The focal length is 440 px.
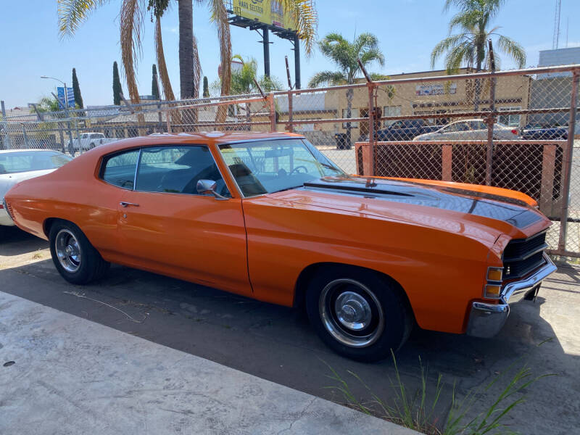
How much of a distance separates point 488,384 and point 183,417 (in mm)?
1869

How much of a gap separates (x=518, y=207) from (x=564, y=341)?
105 cm

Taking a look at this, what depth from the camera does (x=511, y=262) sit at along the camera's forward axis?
2811mm

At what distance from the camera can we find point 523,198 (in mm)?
3801

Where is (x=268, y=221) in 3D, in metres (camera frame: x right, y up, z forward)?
(-0.15, -0.03, 3.13)

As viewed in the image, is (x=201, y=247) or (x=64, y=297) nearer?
(x=201, y=247)

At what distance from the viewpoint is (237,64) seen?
3256cm

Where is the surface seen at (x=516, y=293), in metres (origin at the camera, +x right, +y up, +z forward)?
(1.38, -0.47, 2.69)

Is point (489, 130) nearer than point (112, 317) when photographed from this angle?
No

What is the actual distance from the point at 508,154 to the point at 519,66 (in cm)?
2017

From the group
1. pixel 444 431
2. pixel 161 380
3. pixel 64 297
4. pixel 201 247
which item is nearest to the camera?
pixel 444 431

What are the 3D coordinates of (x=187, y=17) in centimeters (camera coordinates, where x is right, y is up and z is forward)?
(-257, 500, 1102)

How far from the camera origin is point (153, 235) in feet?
12.4

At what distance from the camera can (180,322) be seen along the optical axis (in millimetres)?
3725

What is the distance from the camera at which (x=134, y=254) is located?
403cm

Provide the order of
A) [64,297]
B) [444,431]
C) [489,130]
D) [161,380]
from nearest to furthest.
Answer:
1. [444,431]
2. [161,380]
3. [64,297]
4. [489,130]

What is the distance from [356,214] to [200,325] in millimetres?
1685

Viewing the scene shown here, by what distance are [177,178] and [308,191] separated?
1.15 meters

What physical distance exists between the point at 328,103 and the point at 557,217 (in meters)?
26.9

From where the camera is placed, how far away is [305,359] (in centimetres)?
309

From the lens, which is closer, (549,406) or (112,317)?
(549,406)

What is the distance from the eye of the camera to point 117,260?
4.27 m

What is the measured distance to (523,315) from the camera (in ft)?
12.2
